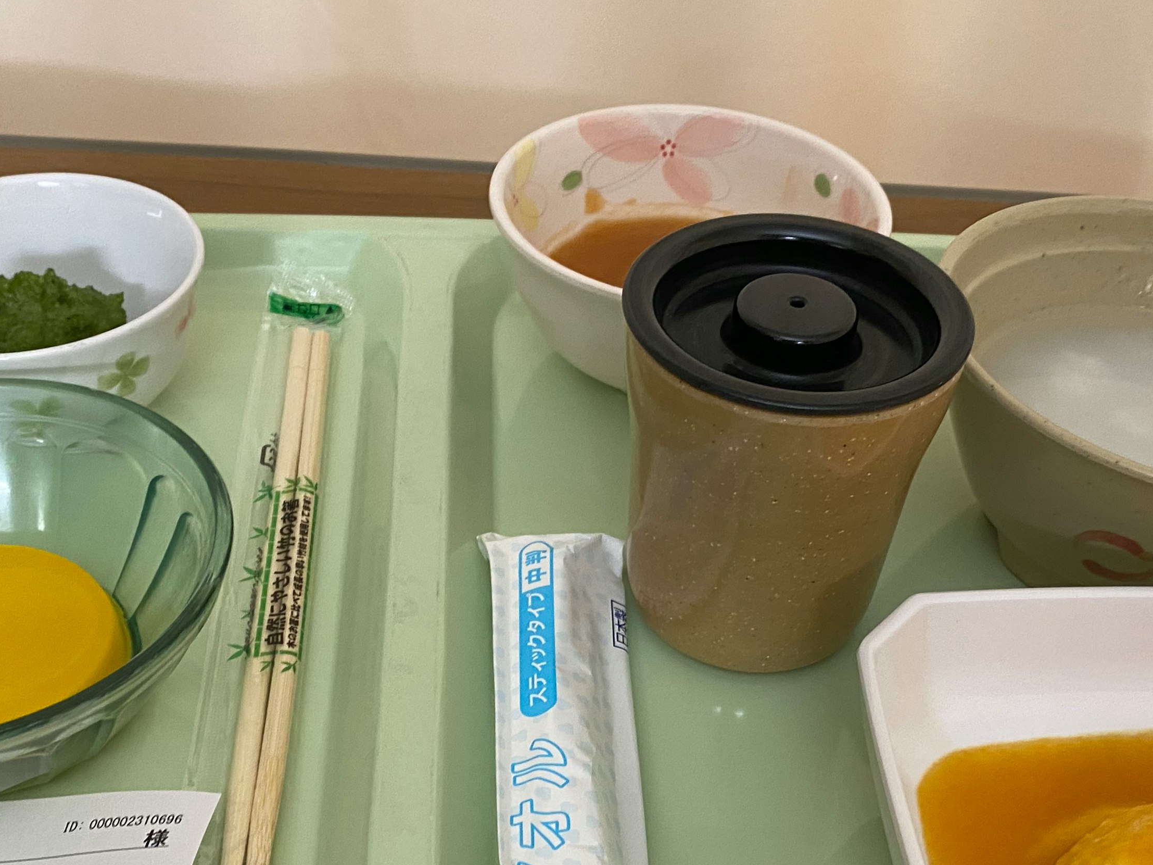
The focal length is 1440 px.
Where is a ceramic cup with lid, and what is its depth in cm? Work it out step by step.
Location: (780, 426)
Endpoints: (727, 666), (819, 222)
Span in pixels = sqrt((819 - 727)**2 + (666 - 222)**2) = 453 px
True span ~ 9.6 cm
Distance = focal length * true span / span in pixels = 1440 * 9.6 / 453 = 30.5 cm
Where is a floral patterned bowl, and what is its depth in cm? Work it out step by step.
Location: (656, 182)
Endpoints: (507, 246), (831, 146)
Span in pixels = sqrt((831 - 507)**2 + (246 - 146)**2) = 339 px
True span ~ 9.8 cm
Distance = focal length * true span / span in pixels = 1440 * 9.8 / 339 = 41.6 cm
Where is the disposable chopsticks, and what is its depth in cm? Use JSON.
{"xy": [257, 640], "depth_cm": 34.2}
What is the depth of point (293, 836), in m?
0.314
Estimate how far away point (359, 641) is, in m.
0.352
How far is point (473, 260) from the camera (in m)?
0.458
